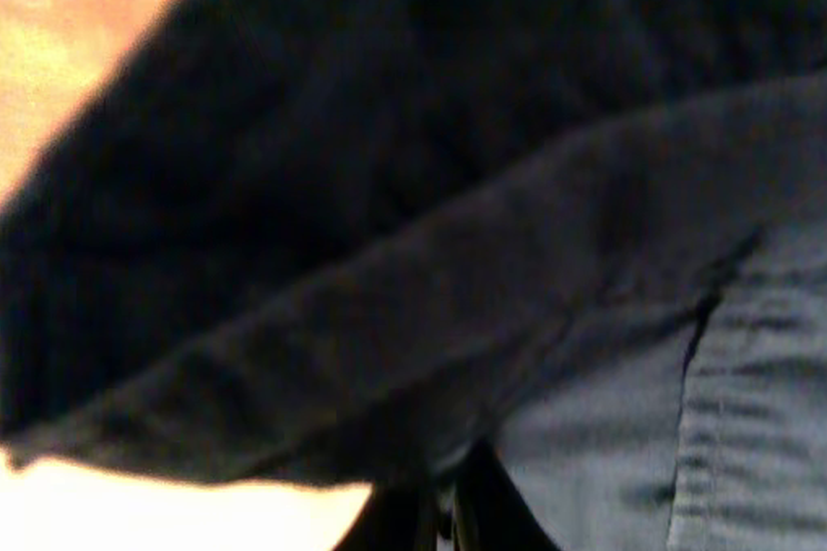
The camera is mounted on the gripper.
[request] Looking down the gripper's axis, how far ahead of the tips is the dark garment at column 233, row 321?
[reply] 0.3 in
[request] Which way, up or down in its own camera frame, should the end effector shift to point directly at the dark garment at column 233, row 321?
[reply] Up
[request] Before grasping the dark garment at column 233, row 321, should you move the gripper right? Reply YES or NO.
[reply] NO
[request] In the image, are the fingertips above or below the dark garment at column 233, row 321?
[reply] Below
